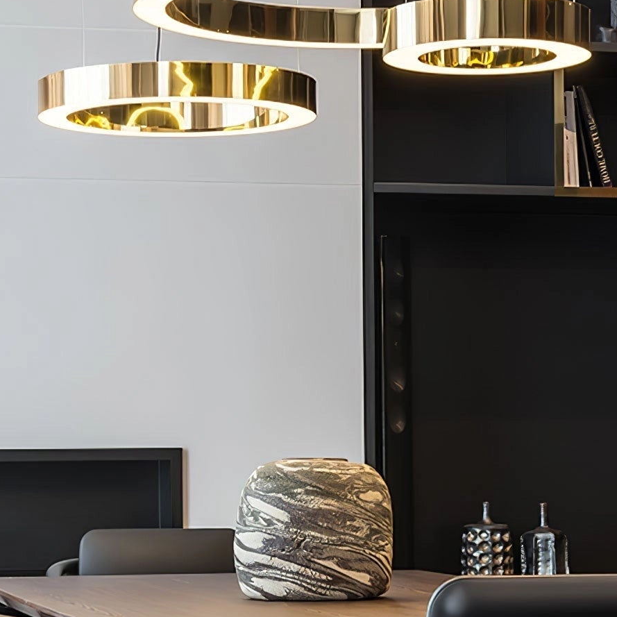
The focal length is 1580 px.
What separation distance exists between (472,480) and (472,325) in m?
0.49

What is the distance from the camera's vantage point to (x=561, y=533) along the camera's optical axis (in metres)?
4.73

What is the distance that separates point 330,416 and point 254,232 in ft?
1.89

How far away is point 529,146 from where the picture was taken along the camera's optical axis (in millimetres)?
4853

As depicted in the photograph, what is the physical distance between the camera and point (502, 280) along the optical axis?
198 inches

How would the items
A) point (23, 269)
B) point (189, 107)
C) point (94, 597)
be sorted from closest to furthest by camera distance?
point (94, 597) → point (189, 107) → point (23, 269)

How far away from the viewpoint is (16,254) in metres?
4.39

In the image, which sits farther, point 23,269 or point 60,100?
point 23,269

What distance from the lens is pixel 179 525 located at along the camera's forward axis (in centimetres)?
449

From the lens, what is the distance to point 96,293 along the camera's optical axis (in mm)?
4440

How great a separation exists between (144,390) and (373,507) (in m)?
2.00

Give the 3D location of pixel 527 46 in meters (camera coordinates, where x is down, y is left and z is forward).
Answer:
(-0.44, -0.37, 2.65)

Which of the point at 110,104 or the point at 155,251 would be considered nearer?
the point at 110,104

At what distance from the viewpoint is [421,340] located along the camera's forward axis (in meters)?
4.95

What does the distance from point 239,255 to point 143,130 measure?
4.20ft

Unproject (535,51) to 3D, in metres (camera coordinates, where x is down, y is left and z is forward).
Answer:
(-0.48, -0.43, 2.95)

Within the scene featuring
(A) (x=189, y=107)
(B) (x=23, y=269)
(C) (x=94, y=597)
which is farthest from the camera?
(B) (x=23, y=269)

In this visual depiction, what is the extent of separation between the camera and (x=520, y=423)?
16.4 feet

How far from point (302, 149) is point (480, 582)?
2.98m

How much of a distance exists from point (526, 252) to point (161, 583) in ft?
7.57

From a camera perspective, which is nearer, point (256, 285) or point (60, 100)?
point (60, 100)

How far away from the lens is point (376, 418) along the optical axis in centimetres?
471

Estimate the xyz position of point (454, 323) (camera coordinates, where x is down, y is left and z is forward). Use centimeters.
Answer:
(5, -46, 498)
